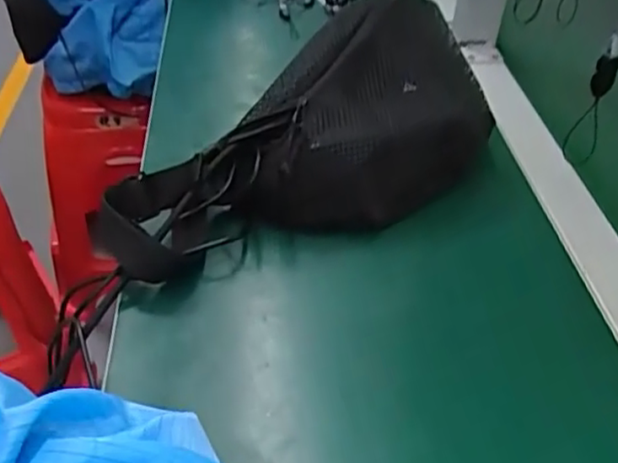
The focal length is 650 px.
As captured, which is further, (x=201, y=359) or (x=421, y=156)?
(x=421, y=156)

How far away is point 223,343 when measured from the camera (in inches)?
14.89

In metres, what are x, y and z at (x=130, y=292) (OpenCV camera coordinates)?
(-0.111, 0.038, 0.398)

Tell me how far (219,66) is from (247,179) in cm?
19.9

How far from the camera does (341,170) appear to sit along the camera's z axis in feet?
1.454

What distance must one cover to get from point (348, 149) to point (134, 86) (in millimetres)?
696

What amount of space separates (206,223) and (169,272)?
0.197 feet

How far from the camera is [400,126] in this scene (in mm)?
468

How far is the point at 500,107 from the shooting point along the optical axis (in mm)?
628

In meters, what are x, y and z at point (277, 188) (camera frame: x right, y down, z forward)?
(-0.021, -0.029, 0.436)

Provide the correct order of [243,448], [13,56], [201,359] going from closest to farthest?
[243,448]
[201,359]
[13,56]

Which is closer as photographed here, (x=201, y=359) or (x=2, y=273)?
(x=201, y=359)

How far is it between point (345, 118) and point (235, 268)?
0.410ft

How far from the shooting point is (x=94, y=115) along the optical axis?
1093 mm

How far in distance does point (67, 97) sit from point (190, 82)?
654 millimetres

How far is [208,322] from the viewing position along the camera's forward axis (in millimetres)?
389

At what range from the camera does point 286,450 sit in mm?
325

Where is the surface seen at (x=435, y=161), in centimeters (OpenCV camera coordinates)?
(9.1, -5.1, 46.9)

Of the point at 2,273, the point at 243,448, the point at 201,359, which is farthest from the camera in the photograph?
the point at 2,273

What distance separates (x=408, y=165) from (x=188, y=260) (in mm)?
169

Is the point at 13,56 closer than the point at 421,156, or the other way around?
the point at 421,156

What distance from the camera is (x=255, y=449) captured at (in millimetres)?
320

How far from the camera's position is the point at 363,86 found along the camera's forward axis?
1.453ft
